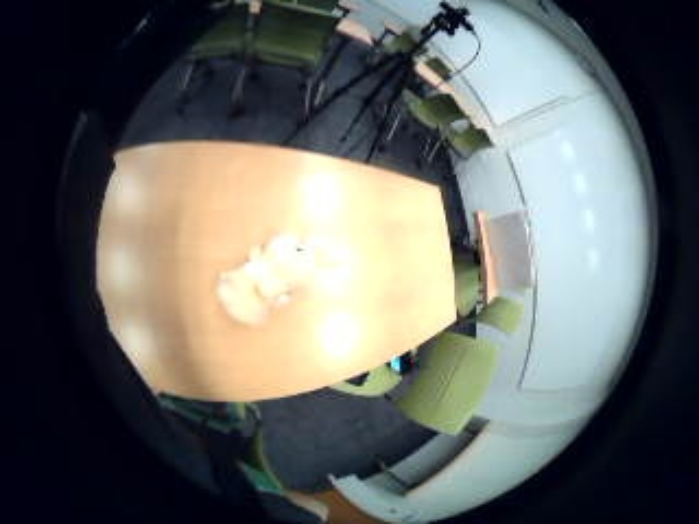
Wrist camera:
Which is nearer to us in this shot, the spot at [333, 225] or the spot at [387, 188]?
The spot at [333, 225].
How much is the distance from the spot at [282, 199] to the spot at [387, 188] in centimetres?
Approx. 25 centimetres.
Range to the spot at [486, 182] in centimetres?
Approx. 180 centimetres.
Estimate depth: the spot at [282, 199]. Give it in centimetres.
Approx. 26 centimetres.
